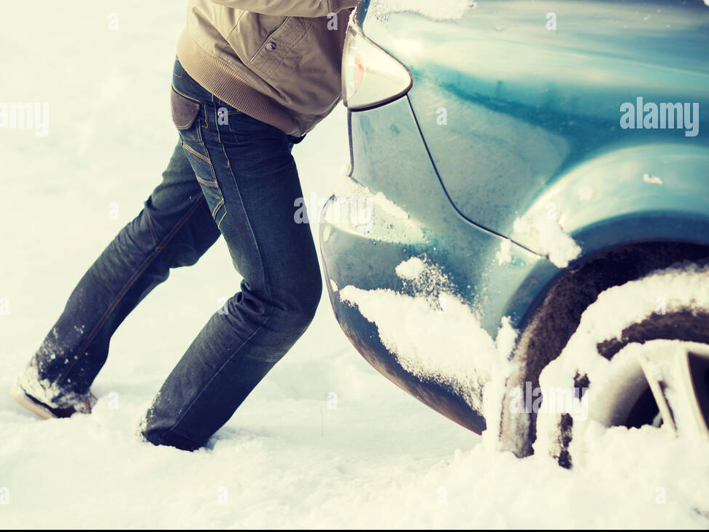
Set the gripper width for the jacket pocket seen at (267, 41): how wide is it?
About 0.15 meters, judging by the image.
Depth to the jacket pocket seen at (267, 41), please.
It's 2.38 meters away.
